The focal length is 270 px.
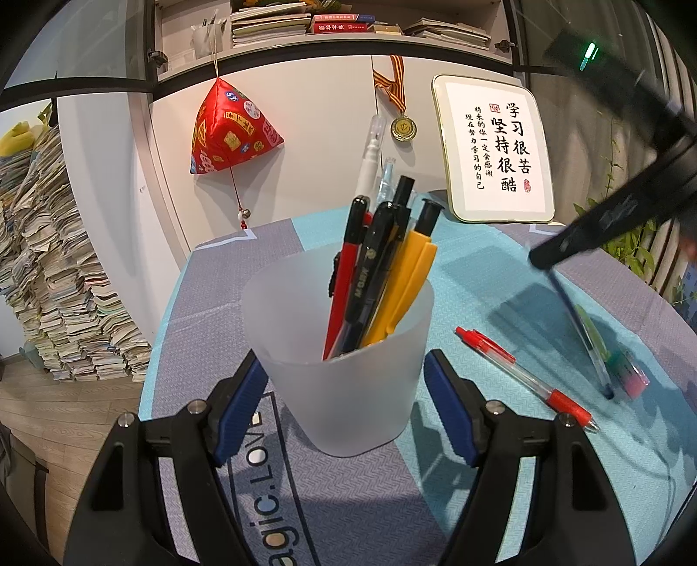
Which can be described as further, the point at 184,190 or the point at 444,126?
the point at 184,190

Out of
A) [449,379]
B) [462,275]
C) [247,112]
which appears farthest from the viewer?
[247,112]

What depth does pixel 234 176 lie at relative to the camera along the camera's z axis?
0.528 metres

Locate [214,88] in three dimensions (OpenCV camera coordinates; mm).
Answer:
(-267, -385, 369)

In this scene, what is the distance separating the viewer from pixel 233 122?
0.357 meters

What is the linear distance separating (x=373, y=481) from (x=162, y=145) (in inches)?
26.72

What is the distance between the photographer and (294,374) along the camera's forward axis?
3.05 inches

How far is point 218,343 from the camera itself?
205 millimetres

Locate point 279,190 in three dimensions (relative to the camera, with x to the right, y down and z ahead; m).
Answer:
(-0.165, -0.219, 0.578)

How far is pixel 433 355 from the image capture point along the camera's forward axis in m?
0.106

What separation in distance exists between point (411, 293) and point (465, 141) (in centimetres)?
33.6

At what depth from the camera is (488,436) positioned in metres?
0.063

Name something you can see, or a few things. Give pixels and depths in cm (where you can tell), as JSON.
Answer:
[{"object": "medal", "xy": [403, 126], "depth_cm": 55.0}, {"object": "frosted plastic cup", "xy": [344, 370], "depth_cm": 7.6}, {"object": "mat", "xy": [537, 330], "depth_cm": 18.1}, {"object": "red pen", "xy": [523, 379], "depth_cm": 14.9}, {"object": "green-and-pink highlighter", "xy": [614, 357]}, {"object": "red pyramid ornament", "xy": [231, 131], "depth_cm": 36.0}]

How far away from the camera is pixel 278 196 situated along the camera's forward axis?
58.6 cm

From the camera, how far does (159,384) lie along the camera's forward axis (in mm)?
168

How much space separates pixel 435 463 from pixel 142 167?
65.4cm

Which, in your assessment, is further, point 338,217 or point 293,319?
point 338,217

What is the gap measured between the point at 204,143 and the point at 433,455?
505 mm
